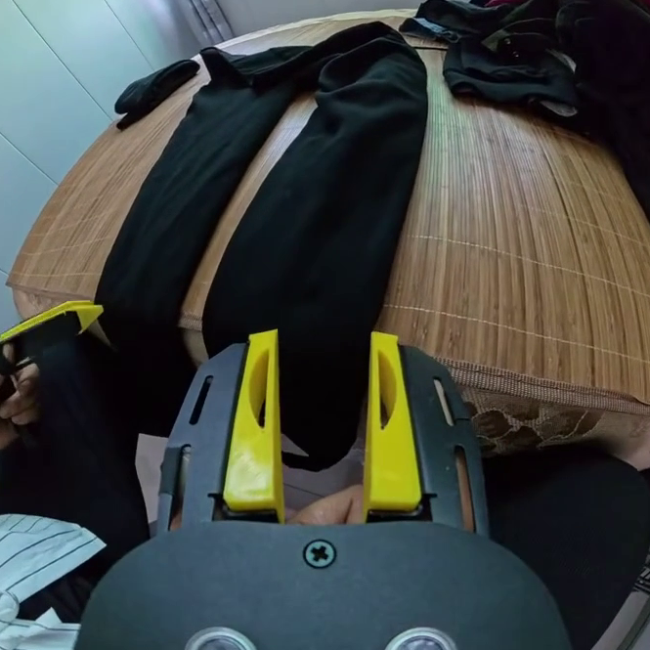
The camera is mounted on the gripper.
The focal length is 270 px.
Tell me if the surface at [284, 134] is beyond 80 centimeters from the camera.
No.
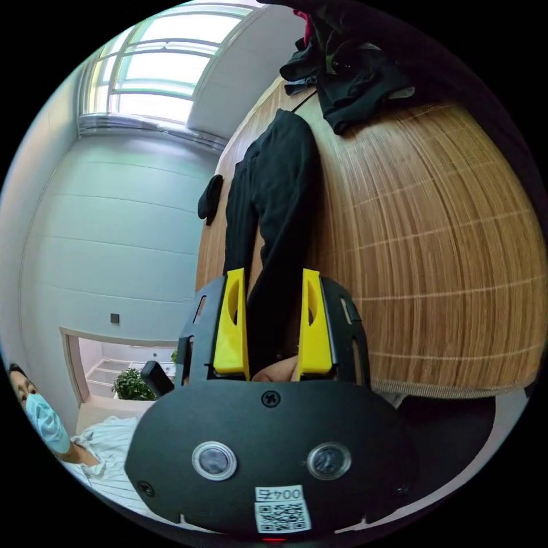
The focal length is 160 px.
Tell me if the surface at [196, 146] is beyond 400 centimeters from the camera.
No.
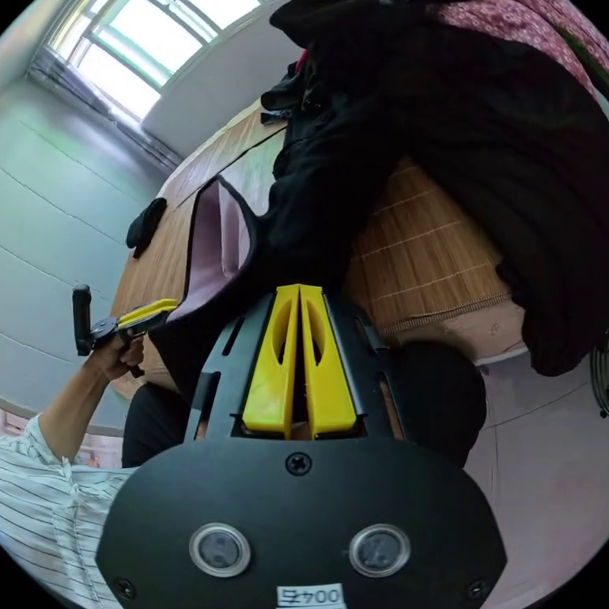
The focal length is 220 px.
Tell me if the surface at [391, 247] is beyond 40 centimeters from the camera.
No.
